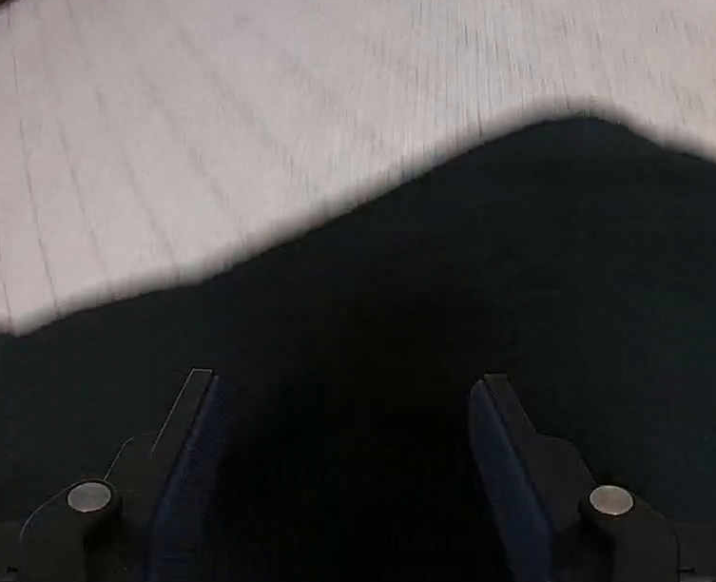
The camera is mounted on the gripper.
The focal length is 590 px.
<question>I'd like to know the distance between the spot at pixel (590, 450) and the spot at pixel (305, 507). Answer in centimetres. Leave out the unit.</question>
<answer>8.6</answer>
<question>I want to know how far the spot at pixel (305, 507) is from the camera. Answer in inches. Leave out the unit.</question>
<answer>6.7</answer>
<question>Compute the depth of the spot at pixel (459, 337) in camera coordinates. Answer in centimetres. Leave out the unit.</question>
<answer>17.9</answer>
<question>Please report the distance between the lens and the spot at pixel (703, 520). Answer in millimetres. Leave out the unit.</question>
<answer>133</answer>
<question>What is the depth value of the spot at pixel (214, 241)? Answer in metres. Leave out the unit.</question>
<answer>0.249</answer>
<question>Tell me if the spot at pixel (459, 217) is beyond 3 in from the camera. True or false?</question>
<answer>True.</answer>
